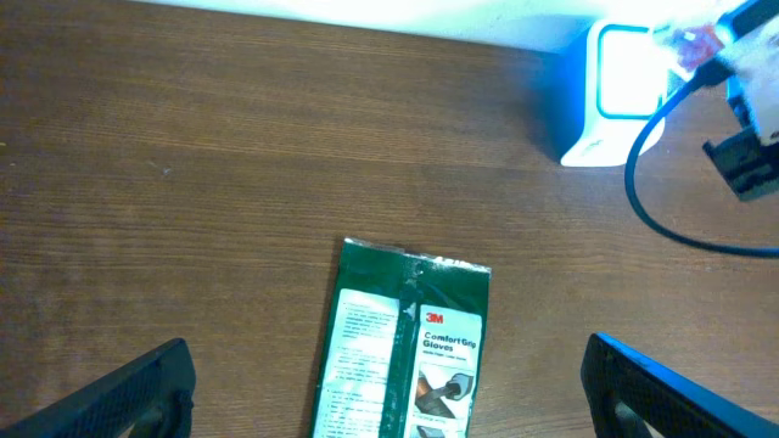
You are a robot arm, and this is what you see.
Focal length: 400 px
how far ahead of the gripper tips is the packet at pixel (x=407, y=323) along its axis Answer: roughly 0.197m
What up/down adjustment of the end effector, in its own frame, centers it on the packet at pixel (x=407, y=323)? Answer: down by 0.158m
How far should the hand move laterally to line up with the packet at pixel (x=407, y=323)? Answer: right by 0.014m
